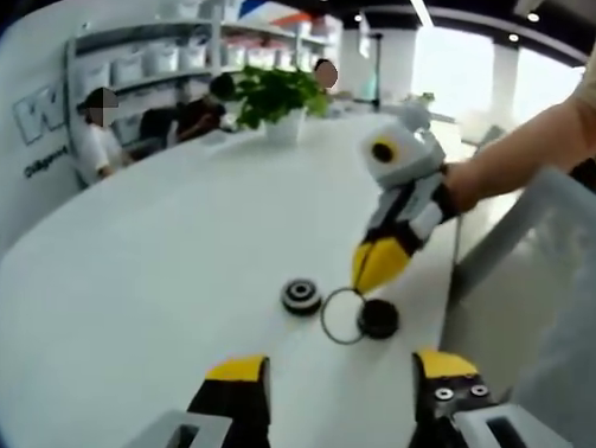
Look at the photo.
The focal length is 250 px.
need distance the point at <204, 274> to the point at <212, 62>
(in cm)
approx. 247.0 centimetres

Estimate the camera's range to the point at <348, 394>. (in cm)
approx. 17.3 centimetres

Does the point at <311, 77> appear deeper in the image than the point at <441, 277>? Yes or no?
yes

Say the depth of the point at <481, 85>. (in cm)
approx. 323.0 centimetres

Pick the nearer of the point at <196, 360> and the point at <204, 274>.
the point at <196, 360>

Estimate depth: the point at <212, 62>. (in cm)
approx. 200.1 centimetres

